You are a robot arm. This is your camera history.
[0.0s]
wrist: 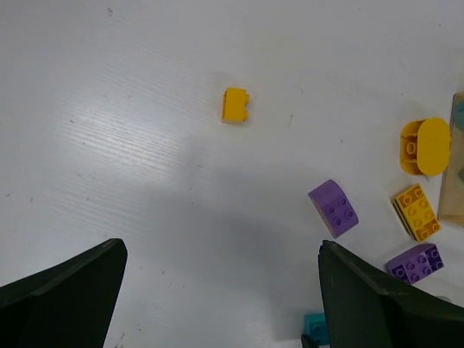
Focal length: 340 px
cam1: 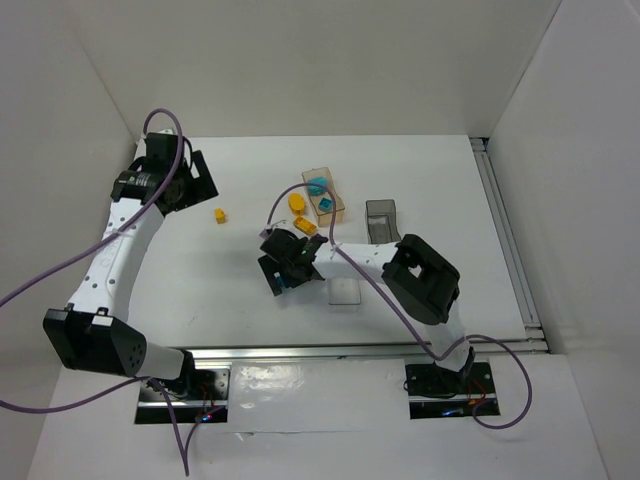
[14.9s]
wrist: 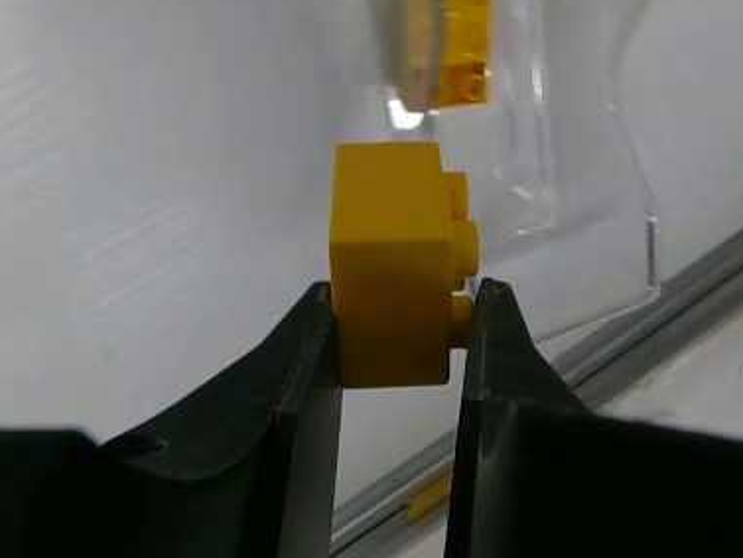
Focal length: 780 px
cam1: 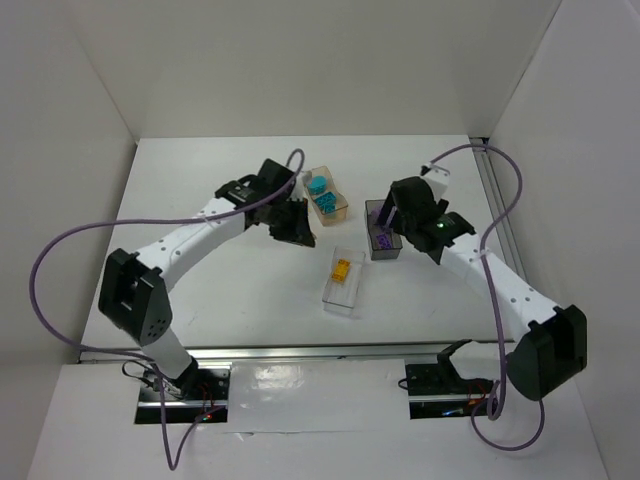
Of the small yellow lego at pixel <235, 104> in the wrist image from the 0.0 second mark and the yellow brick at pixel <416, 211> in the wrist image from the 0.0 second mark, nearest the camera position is the small yellow lego.
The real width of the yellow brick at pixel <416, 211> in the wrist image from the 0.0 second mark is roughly 4 centimeters.
